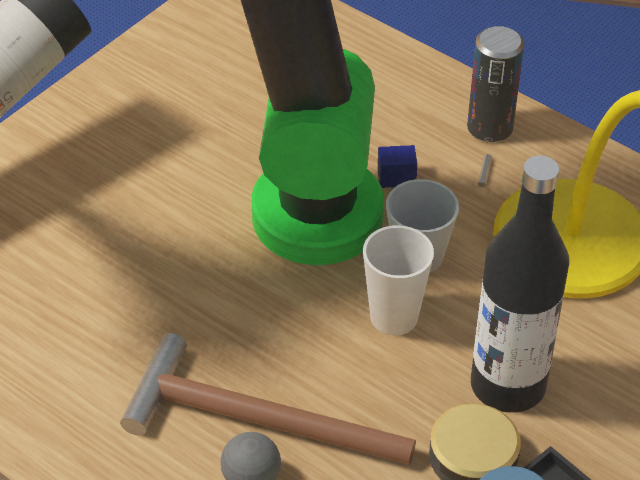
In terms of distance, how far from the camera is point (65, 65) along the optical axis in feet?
9.870

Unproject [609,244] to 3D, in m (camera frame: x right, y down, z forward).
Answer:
(0.307, 0.005, 1.688)

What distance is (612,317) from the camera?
1643 mm

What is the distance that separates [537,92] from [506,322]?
155.9 cm

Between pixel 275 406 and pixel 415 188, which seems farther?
pixel 415 188

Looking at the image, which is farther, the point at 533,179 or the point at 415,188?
the point at 415,188

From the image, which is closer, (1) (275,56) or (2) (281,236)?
(1) (275,56)

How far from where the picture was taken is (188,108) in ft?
6.079

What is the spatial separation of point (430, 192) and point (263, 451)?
14.30 inches

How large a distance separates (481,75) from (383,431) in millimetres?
446

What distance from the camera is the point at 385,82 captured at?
1.886 m

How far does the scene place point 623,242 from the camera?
66.53 inches

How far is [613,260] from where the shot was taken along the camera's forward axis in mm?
1672

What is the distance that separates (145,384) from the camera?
1548 mm

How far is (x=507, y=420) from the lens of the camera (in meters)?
1.511

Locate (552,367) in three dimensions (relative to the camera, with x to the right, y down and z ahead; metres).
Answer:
(0.234, 0.128, 1.599)

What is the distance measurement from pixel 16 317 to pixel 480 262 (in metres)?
0.490

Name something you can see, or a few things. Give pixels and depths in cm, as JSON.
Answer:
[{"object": "can", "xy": [495, 83], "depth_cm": 174.6}, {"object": "bottle", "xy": [521, 298], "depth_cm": 143.4}]
